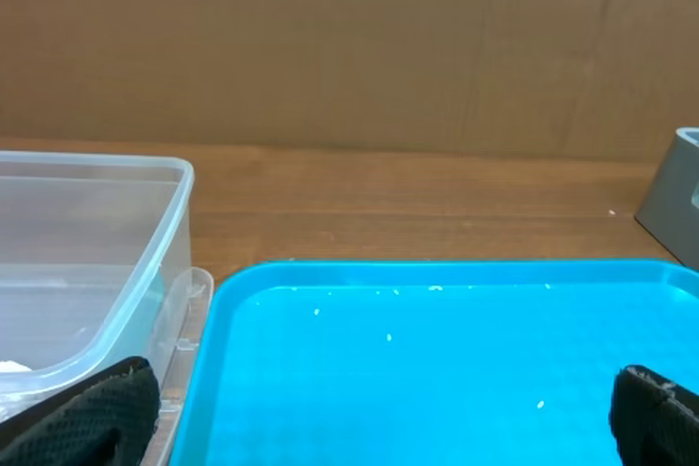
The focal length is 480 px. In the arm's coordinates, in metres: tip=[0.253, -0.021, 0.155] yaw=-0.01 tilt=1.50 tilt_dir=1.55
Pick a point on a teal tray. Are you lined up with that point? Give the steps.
Teal tray: pixel (387, 368)
Where the gripper would land, going straight down: below the image
Offset right in the image ≈ 0.018 m
Offset up in the image ≈ 0.153 m
Image right, in the arm's axes = (cos(yaw), sin(yaw)) = (cos(-0.01), sin(-0.01)) = (1.000, -0.010)
Image up, in the arm's axes = (-sin(yaw), cos(yaw)) = (0.010, 1.000)
Move = offset right * image right + offset up * image up = 0.018 * (1.000, -0.010) + 0.153 * (0.010, 1.000) = (0.020, 0.153) m
New position = tip + move = (0.253, -0.021) + (0.020, 0.153) = (0.273, 0.132) m
Distance to move = sqrt(0.020^2 + 0.153^2) = 0.154 m
Lined up (within 0.02 m)? 0.154 >= 0.02, so no
